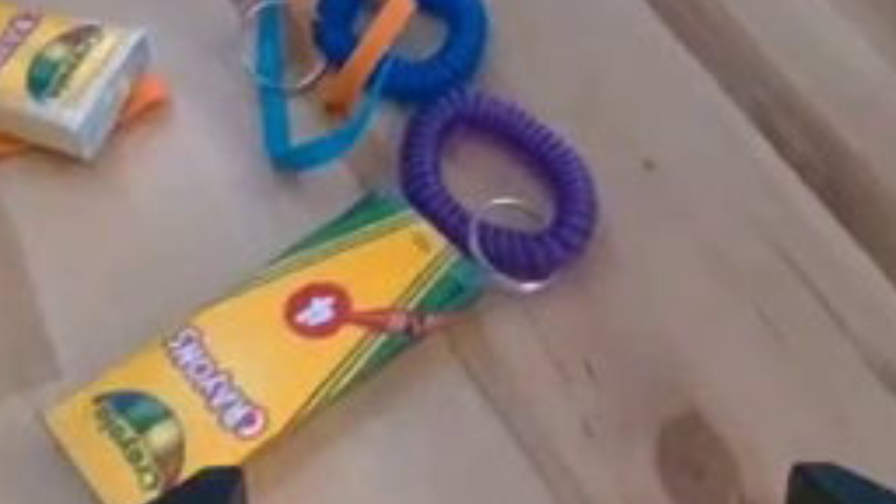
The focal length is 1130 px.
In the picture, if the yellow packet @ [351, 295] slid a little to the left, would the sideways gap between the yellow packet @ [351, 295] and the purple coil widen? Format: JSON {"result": "yes"}
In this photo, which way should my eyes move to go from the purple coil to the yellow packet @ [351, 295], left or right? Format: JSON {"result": "left"}
